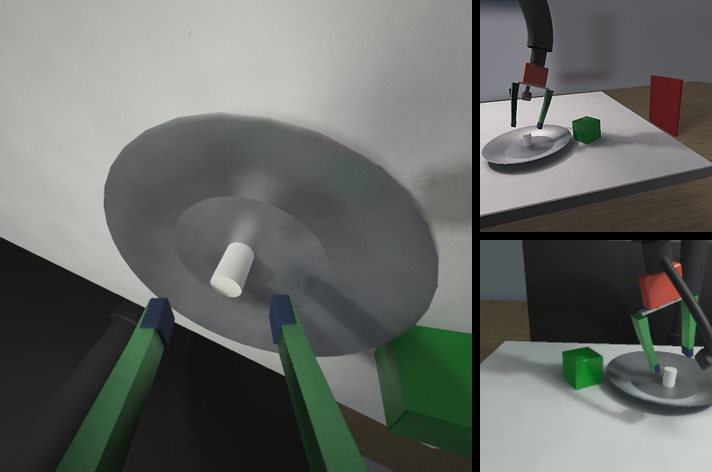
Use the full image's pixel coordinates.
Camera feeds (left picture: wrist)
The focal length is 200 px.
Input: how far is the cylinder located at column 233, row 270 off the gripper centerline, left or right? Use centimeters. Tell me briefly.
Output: 0.8 centimetres right, roughly.
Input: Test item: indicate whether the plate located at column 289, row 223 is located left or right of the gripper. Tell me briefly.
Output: Right, no doubt.
